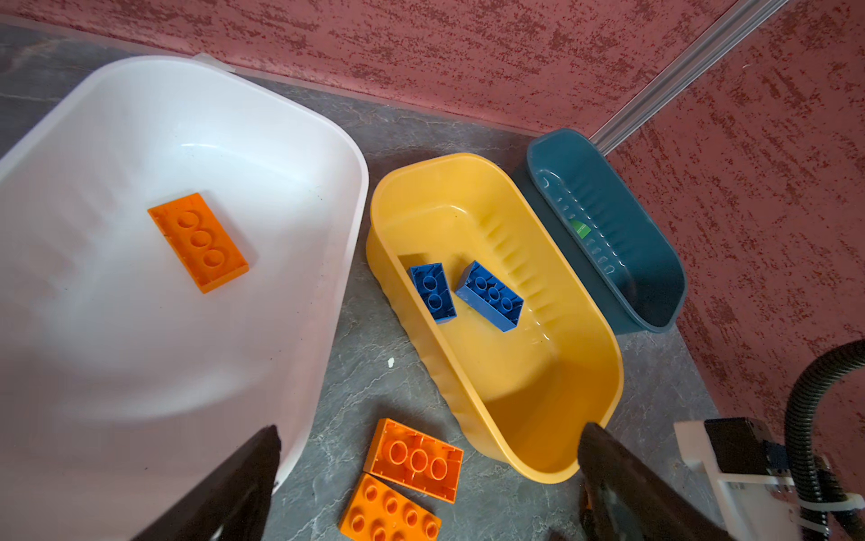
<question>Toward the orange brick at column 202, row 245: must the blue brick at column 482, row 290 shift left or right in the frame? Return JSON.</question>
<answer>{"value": "left"}</answer>
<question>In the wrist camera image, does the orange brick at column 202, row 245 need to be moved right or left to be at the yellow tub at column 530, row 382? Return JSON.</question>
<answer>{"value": "right"}</answer>
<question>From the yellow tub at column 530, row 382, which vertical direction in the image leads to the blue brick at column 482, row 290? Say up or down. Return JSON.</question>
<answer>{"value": "up"}</answer>
